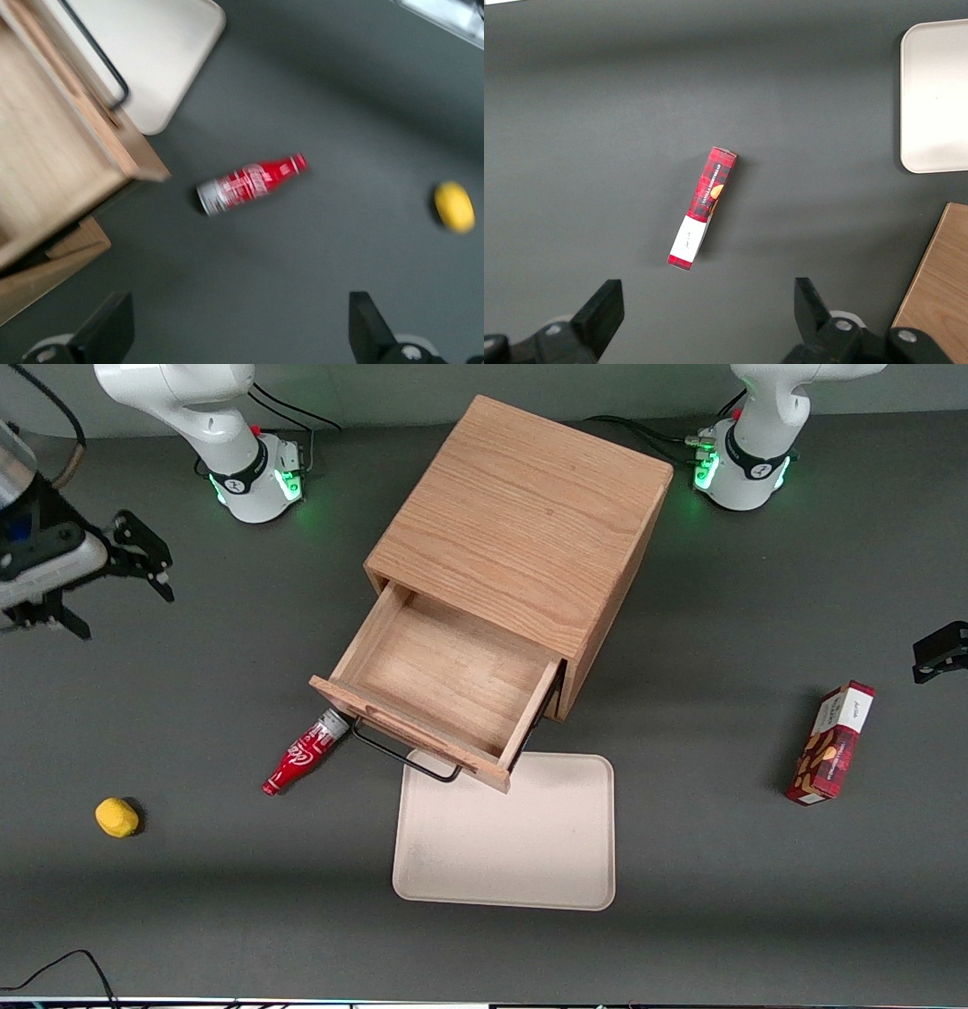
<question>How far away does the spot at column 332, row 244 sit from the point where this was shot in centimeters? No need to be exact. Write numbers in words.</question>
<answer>sixty-six centimetres</answer>
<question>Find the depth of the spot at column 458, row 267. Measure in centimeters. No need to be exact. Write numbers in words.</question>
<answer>sixty-six centimetres</answer>
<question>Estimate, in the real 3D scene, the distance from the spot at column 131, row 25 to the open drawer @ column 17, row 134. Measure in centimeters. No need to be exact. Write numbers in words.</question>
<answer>thirty-four centimetres</answer>
